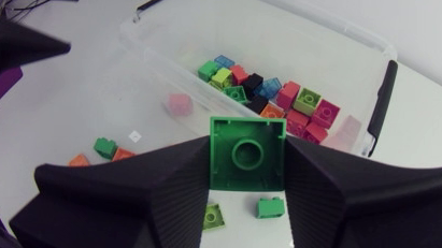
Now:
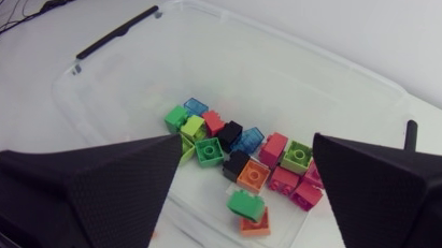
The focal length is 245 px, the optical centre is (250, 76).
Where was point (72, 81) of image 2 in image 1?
[133, 26]
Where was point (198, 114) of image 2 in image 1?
[226, 67]
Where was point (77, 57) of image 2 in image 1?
[138, 9]
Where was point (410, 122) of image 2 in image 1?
[391, 62]
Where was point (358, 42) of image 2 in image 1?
[364, 18]
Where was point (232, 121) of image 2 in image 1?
[255, 74]
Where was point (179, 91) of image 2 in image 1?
[210, 49]
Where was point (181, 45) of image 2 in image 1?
[215, 9]
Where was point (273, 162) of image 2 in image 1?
[288, 105]
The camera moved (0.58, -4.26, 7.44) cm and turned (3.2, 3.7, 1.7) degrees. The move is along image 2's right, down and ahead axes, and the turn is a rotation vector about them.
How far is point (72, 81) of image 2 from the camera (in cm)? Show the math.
Match in image 1: (133, 26)
Lens distortion: too large to triangulate
Estimated depth ≈ 17.9 cm
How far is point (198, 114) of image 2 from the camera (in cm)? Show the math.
Match in image 1: (226, 67)
Lens distortion: small
Without the rotation = (226, 67) rotated by (-3.2, -3.7, -1.7) degrees = (210, 82)
Disparity in y = 82 - 114 = -32 px
Pixels from centre = 82 - 76 = 6 px
Depth = (focal length * move down - pixels from centre * move ahead) / disparity = (245 * (-4.26) - 6 * 7.44) / (-32) = (-1043.7 - 44.64) / (-32) = -1088.34 / (-32) = 34.0 cm
